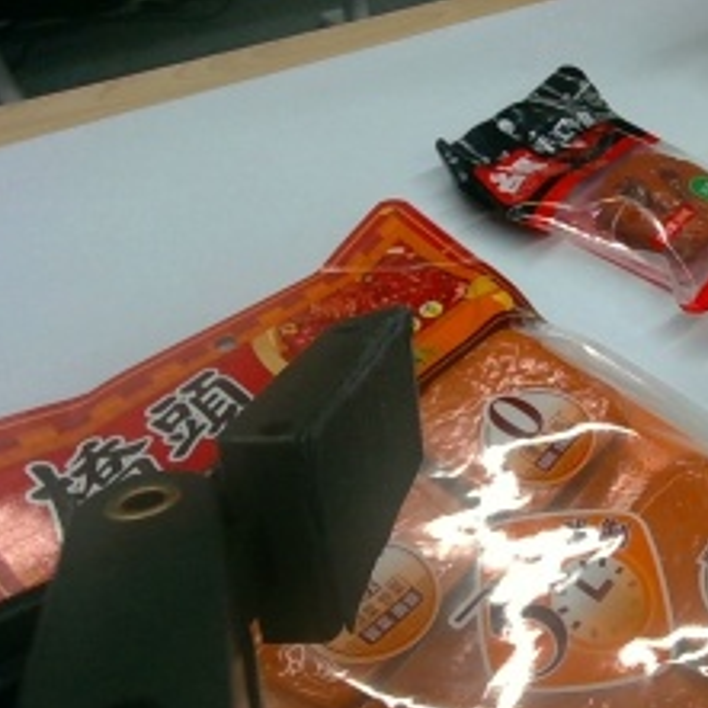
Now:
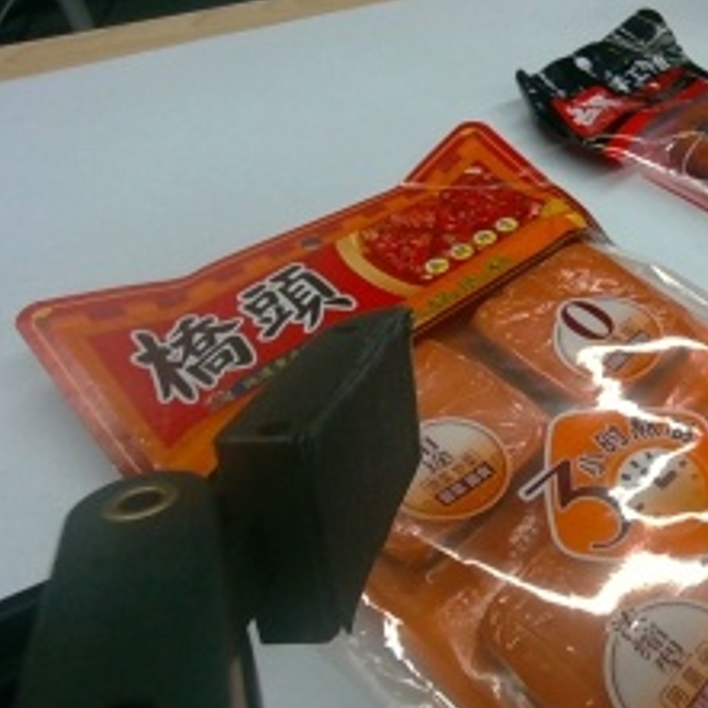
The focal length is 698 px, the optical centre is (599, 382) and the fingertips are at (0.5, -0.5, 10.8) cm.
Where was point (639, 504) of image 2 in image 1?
[574, 621]
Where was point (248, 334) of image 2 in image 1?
[157, 455]
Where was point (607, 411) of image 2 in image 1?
[538, 518]
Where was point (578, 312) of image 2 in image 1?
[506, 409]
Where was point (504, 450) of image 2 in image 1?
[433, 572]
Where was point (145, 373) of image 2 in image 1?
[42, 510]
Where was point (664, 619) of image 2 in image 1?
out of view
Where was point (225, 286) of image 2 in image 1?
[132, 401]
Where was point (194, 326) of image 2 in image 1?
[97, 450]
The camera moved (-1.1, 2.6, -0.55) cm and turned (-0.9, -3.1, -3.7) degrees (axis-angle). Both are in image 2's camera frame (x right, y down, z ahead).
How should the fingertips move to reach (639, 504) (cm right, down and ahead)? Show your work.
In image 1: (574, 621)
Lens distortion: small
Without the rotation = (574, 621) rotated by (0.9, 3.1, 3.7) degrees = (597, 608)
Parallax in y = 608 - 504 = 104 px
Pixels from centre = 608 - 382 = 226 px
Depth = (focal length · move down - pixels from centre · move ahead) / parallax = (698 · 2.6 - 226 · (-0.55)) / 104 = (1814.8 - (-124.3)) / 104 = 1939.1 / 104 = 18.6 cm
Right of the camera = (x - centre x) · depth / focal length = (639 - 599) · 18.6 / 698 = 1.1 cm
Down from the camera = (y - centre y) · depth / focal length = (504 - 382) · 18.6 / 698 = 3.3 cm
Offset = (right, down, depth) - fingertips = (1.1, 3.3, 18.6) - (0.5, -0.5, 10.8) = (0.6, 3.8, 7.8) cm
Between the fingers? no
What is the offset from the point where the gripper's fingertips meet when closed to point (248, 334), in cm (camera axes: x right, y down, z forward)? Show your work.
In image 1: (157, 455)
Lens distortion: small
Without the rotation = (157, 455) rotated by (0.9, 3.1, 3.7) degrees = (205, 415)
Parallax in y = 415 - 334 = 81 px
Pixels from centre = 415 - 382 = 33 px
Depth = (focal length · move down - pixels from centre · move ahead) / parallax = (698 · 2.6 - 33 · (-0.55)) / 81 = (1814.8 - (-18.15)) / 81 = 1832.95 / 81 = 22.6 cm
Right of the camera = (x - centre x) · depth / focal length = (248 - 599) · 22.6 / 698 = -11.4 cm
Down from the camera = (y - centre y) · depth / focal length = (334 - 382) · 22.6 / 698 = -1.6 cm
Offset = (right, down, depth) - fingertips = (-11.4, -1.6, 22.6) - (0.5, -0.5, 10.8) = (-11.9, -1.1, 11.8) cm
Between the fingers? no
